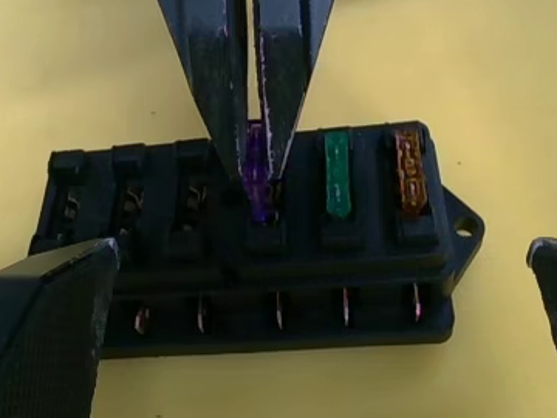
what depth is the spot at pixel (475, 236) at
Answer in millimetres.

About 149mm.

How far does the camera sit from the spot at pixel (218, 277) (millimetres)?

It's 134mm away.

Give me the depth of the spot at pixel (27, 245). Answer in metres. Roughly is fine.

Estimated at 0.17m.

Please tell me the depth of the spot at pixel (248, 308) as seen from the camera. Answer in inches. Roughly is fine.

6in from the camera.

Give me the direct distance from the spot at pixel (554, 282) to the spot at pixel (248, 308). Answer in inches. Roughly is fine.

I'd say 3in.

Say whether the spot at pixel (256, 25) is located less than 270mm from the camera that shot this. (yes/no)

yes

